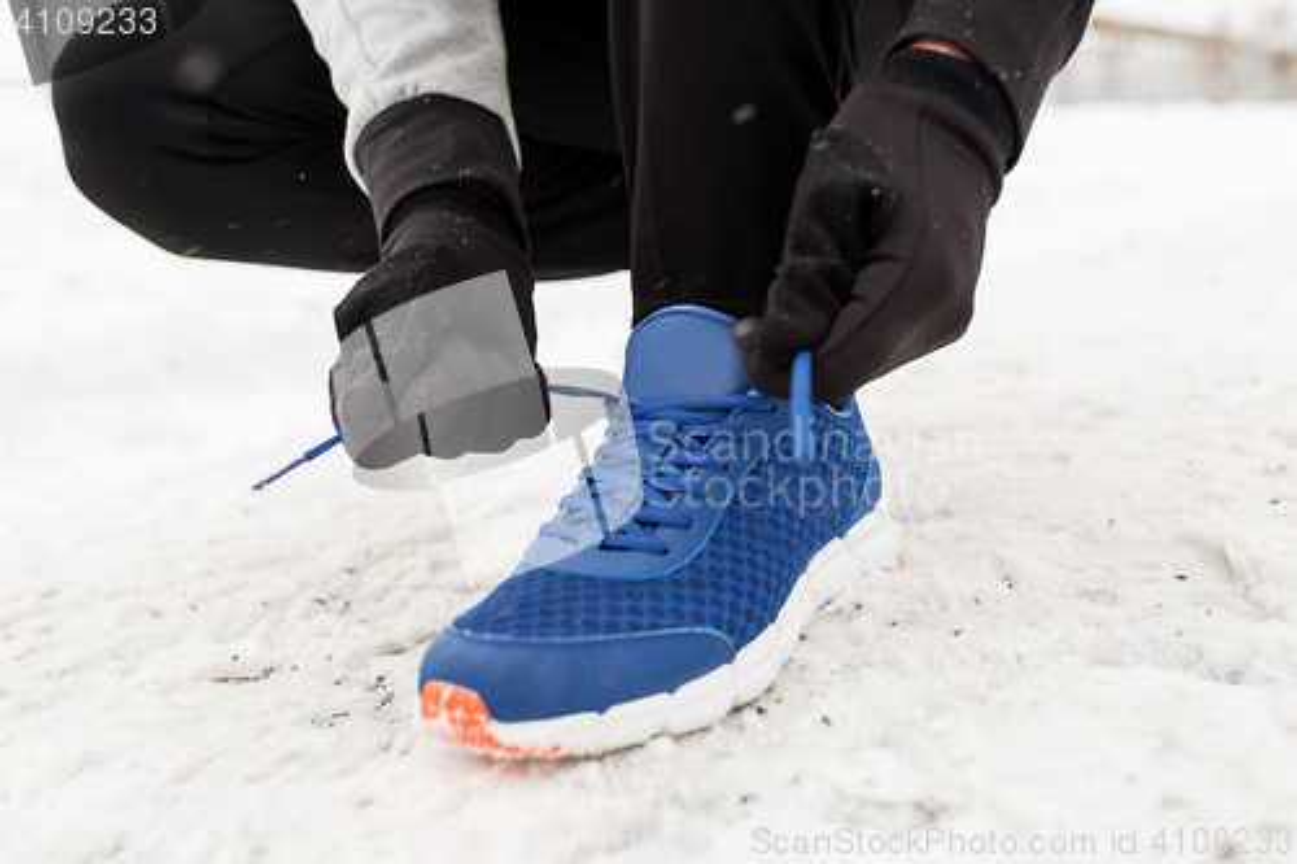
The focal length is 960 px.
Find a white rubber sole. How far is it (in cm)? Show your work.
Location: (696, 694)
Edges: (431, 735), (898, 564)
Apparent size = sqrt((898 - 431)^2 + (735 - 564)^2) = 497 px
Actual size: about 22.1 cm
Depth = focal length * actual size / apparent size = 960 * 22.1 / 497 = 42.7 cm
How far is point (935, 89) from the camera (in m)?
0.423
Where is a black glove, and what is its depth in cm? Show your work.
Location: (878, 240)
Edges: (784, 395), (968, 66)
Apparent size = sqrt((968 - 784)^2 + (395 - 66)^2) = 377 px
Actual size: about 15.6 cm
Depth = focal length * actual size / apparent size = 960 * 15.6 / 377 = 39.7 cm
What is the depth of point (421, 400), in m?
0.462
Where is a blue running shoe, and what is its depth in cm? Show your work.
Location: (665, 561)
Edges: (478, 748), (852, 400)
Apparent size = sqrt((852 - 478)^2 + (748 - 400)^2) = 511 px
Actual size: about 25.0 cm
Depth = focal length * actual size / apparent size = 960 * 25.0 / 511 = 47.0 cm
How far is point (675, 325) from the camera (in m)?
0.506
